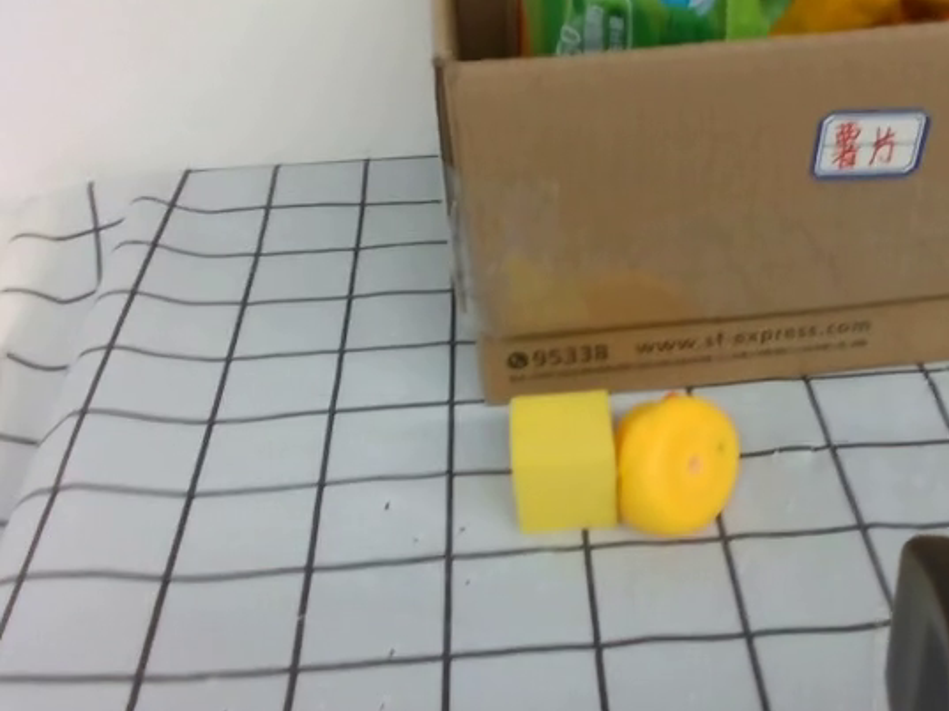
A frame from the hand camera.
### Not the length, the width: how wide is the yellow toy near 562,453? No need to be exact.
3 cm

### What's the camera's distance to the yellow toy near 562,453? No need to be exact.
36 cm

